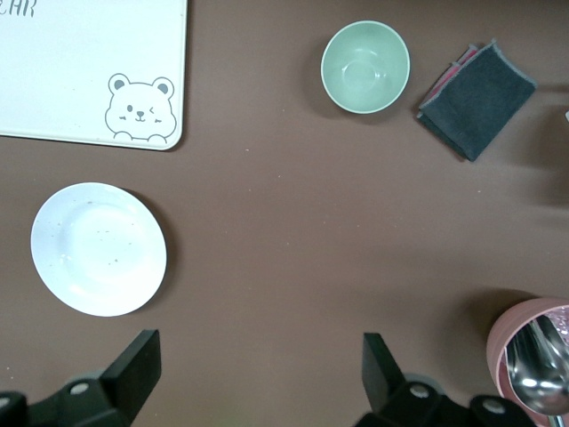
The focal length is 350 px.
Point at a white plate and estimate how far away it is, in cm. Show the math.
Location: (98, 240)
Opposite edges: (31, 249), (165, 249)
Size in pixels = 165 - 31 = 134 px
True size ~ 22.7 cm
Depth = focal length * true size / size in pixels = 350 * 22.7 / 134 = 59.3 cm
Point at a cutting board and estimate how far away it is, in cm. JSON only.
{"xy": [92, 70], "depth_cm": 53.5}
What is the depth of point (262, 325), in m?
0.600
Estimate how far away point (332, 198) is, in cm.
55.5
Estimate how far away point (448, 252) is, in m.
0.560
